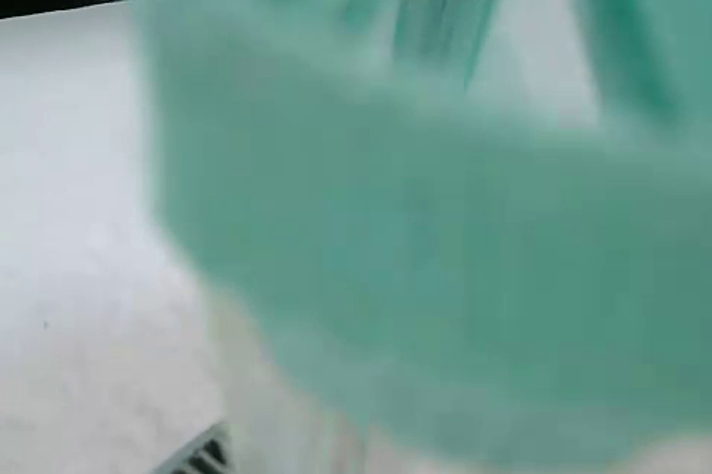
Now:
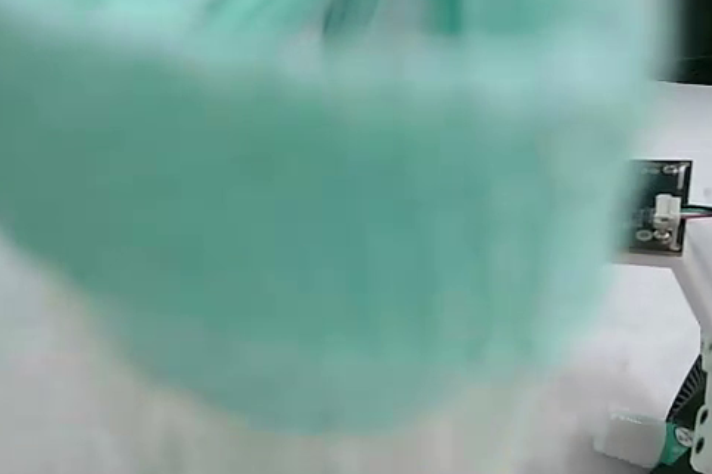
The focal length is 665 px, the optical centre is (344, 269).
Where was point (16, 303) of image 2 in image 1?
out of view
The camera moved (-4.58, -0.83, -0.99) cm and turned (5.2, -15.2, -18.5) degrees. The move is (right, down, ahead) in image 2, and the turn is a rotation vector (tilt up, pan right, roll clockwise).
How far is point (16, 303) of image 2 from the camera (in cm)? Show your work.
Match in image 1: out of view, so can't triangulate
Depth by eye ≈ 32.3 cm
